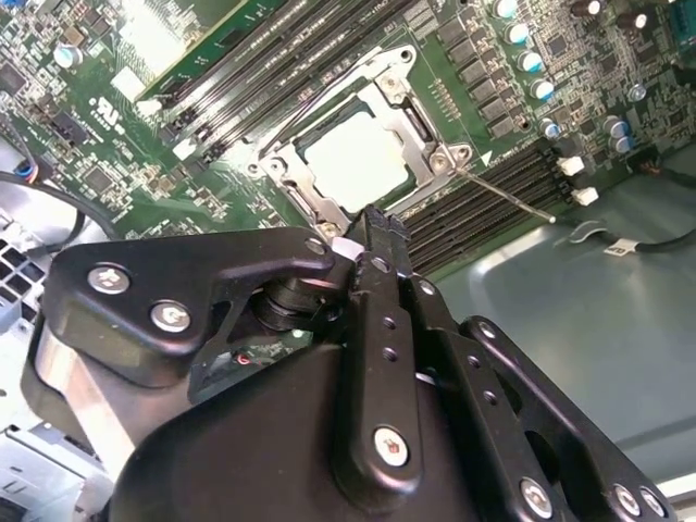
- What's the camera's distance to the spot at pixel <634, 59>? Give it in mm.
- 196mm
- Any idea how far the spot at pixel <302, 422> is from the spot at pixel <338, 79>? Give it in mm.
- 174mm
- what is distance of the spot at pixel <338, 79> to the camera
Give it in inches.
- 8.0in
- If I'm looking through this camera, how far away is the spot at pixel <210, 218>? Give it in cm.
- 24.4cm
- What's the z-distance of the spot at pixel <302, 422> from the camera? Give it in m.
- 0.067m
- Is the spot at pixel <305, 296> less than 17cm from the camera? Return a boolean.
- true
